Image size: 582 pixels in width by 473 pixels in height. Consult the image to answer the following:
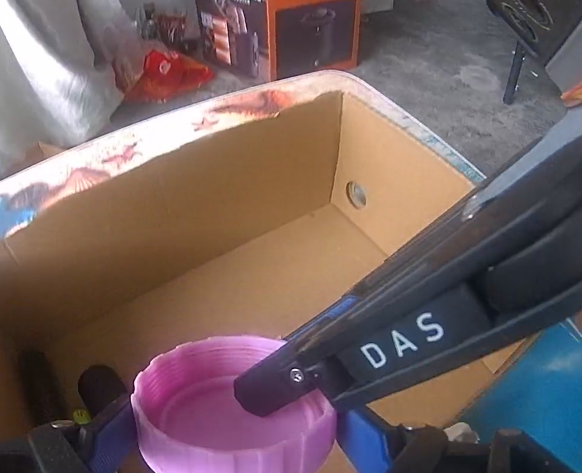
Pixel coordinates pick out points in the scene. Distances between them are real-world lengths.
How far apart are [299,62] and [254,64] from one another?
0.148 metres

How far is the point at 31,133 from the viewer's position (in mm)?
1117

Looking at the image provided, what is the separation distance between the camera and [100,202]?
26.7 cm

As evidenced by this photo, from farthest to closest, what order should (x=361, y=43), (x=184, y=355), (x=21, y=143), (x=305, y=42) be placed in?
(x=361, y=43), (x=305, y=42), (x=21, y=143), (x=184, y=355)

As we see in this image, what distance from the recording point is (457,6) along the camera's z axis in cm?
232.0

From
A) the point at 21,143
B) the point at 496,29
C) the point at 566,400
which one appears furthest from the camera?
the point at 496,29

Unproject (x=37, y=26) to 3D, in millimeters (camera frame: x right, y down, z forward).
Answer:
(-635, -587, 934)

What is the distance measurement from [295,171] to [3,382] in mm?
264

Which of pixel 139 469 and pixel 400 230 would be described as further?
pixel 400 230

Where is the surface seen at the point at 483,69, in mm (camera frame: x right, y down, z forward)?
(834, -735, 1681)

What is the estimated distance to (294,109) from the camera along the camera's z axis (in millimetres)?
317

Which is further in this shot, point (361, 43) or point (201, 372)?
point (361, 43)

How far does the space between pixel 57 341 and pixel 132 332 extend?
62 millimetres

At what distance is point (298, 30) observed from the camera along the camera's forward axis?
1328 mm

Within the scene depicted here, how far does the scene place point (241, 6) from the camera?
4.253ft

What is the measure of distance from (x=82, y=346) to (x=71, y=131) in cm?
110.2

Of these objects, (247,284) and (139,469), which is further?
(247,284)

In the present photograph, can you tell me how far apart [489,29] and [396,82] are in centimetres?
108.2

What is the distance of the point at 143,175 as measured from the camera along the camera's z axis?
0.904 ft

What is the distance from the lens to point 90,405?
9.99 inches

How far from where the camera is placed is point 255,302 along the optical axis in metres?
0.326

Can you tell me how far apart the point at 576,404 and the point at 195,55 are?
1.755m

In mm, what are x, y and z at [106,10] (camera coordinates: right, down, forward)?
(-522, -705, 1130)
